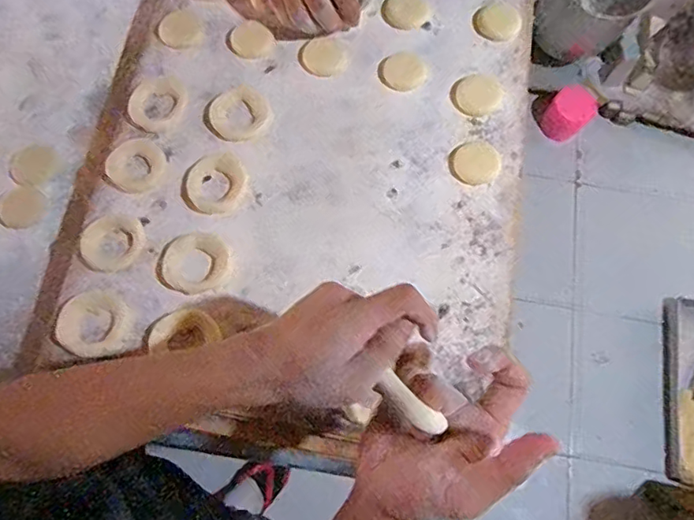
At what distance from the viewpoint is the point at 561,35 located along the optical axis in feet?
5.52

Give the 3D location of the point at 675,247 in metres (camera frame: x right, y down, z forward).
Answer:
(1.015, -0.038, 1.691)

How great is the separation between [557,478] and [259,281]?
1295 millimetres

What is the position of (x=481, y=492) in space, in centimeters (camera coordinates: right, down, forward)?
(7.6, 13.3, 30.5)

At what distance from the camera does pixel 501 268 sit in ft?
1.73

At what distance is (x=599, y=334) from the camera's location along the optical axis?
157.9 centimetres

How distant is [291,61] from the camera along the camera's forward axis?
58.4 centimetres

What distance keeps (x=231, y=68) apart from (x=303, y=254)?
0.749 ft

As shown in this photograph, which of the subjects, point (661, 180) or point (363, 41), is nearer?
point (363, 41)

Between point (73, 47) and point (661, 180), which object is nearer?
point (73, 47)

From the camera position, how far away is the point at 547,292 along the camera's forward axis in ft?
5.36

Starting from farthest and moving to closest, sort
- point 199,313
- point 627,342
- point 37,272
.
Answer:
point 627,342, point 37,272, point 199,313

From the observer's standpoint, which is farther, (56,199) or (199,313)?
(56,199)

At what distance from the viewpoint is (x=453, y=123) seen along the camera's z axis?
57.2cm

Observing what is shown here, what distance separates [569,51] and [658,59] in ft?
0.82

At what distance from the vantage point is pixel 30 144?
57.8cm

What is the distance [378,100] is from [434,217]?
147 millimetres

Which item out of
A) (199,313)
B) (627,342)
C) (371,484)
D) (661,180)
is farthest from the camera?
(661,180)

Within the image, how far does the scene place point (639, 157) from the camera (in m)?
1.77

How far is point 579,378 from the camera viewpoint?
60.50 inches

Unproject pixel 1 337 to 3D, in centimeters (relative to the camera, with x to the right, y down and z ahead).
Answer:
(-34.9, 7.8, 50.8)

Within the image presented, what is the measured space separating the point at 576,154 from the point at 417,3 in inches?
51.90

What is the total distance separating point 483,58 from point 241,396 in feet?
1.53
